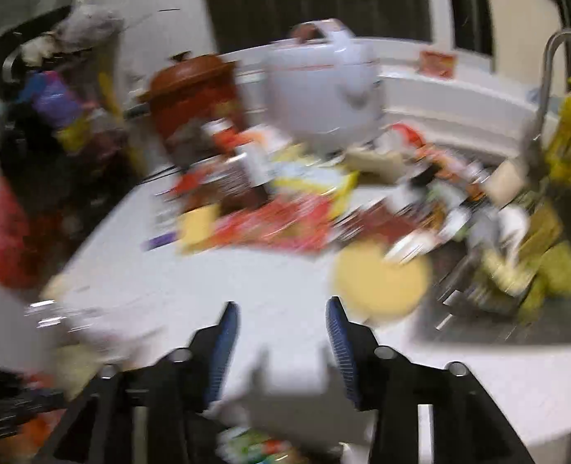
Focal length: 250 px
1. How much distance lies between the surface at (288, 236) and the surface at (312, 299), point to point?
7.5 centimeters
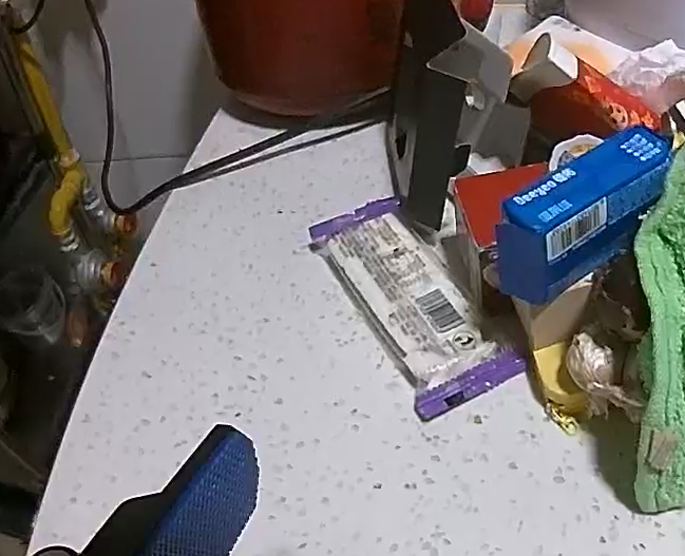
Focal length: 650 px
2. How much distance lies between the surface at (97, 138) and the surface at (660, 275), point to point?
73.4 centimeters
